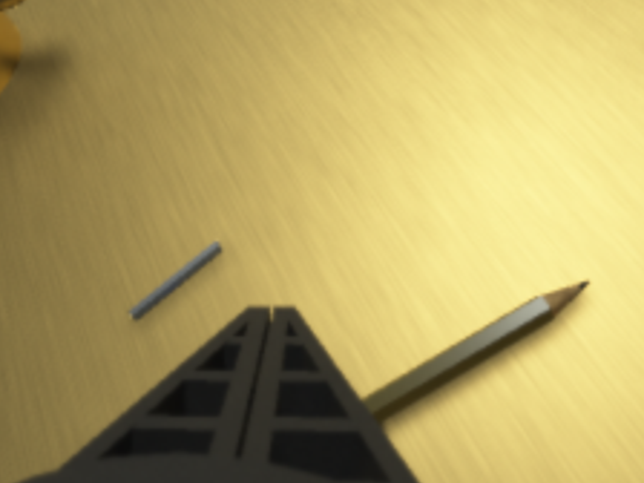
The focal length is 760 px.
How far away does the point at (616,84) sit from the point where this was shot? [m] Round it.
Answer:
Approximately 0.24 m.
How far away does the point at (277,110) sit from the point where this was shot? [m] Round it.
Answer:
Approximately 0.27 m.
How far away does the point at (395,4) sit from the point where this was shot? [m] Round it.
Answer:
Approximately 0.28 m.
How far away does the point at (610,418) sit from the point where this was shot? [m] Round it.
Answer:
Approximately 0.19 m.
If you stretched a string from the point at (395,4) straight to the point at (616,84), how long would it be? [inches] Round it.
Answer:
About 3 in.
